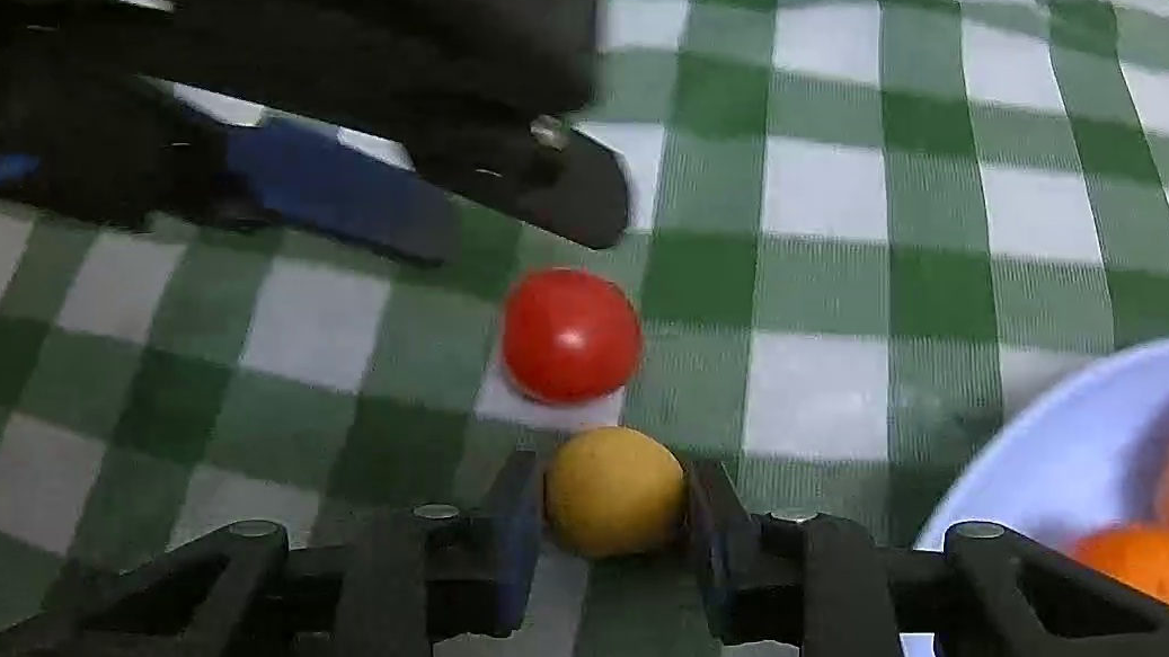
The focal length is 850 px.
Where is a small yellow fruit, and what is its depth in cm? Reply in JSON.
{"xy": [614, 494], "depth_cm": 13.6}
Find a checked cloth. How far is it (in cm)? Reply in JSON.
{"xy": [964, 32], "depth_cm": 25.7}
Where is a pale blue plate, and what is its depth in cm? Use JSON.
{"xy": [1077, 449], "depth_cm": 15.8}
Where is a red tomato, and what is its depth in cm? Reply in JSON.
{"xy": [572, 336], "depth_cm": 18.1}
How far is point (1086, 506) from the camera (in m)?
0.159
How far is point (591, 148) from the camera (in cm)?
13.9
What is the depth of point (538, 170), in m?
0.129
